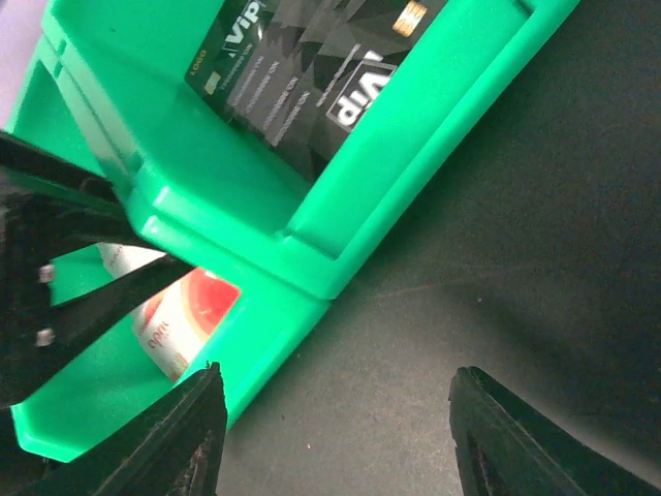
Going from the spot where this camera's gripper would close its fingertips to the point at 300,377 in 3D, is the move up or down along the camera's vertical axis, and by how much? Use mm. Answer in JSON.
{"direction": "down", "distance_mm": 24}

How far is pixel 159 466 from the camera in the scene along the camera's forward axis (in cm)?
6.2

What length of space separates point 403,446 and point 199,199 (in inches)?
4.52

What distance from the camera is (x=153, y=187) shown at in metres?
0.121

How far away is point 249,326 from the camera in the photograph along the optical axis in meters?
0.141

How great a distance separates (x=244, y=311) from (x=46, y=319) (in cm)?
6.1

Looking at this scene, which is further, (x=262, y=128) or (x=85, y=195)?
(x=262, y=128)

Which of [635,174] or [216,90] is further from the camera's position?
[216,90]

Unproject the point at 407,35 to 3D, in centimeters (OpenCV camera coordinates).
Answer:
(3.0, -8.0, 15.0)

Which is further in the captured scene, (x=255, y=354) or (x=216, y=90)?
(x=216, y=90)

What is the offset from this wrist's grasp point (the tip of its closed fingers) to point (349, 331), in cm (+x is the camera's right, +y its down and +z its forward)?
(0.7, 0.1, 7.3)

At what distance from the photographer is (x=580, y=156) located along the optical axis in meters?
0.127

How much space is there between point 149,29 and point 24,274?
15.0 cm

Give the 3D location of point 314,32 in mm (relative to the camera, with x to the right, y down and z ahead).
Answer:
(-5, -95, 176)

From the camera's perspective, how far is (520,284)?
0.133 meters

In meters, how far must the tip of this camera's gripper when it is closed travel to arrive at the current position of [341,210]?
0.055

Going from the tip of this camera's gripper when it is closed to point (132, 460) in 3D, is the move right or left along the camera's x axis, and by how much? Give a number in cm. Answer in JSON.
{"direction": "left", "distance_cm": 3.0}

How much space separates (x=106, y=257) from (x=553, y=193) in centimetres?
24.0

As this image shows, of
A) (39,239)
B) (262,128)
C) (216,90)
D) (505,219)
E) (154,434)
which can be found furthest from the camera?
(216,90)

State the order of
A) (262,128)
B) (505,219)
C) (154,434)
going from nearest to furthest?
(154,434) < (505,219) < (262,128)

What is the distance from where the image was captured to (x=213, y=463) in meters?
0.085

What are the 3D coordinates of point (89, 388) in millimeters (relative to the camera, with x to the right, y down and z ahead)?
(-119, 70, 201)

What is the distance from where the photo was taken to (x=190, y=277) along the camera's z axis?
0.204 m

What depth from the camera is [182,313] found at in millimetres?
208

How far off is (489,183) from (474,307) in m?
0.044

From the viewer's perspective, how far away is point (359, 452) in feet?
0.527

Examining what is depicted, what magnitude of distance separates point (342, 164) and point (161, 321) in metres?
0.148
